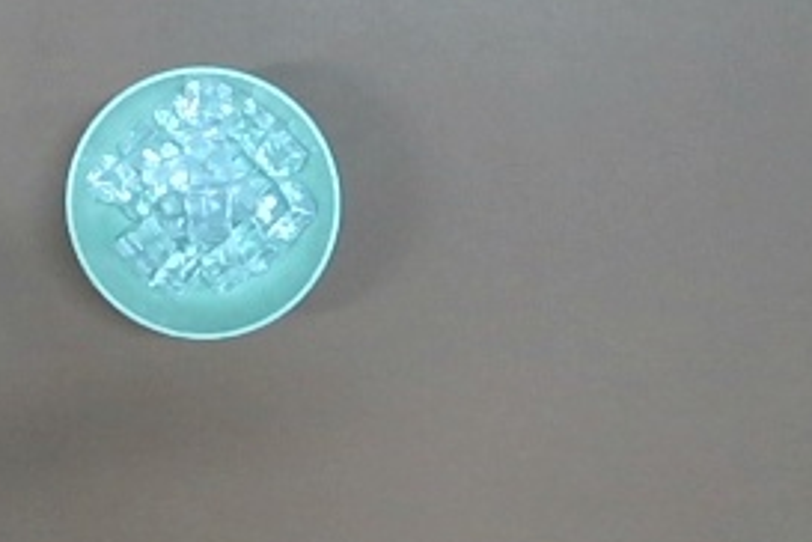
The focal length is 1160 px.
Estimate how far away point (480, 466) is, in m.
0.642
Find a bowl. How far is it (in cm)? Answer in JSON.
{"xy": [197, 311], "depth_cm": 59.4}
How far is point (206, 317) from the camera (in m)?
0.592
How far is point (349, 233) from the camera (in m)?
0.617
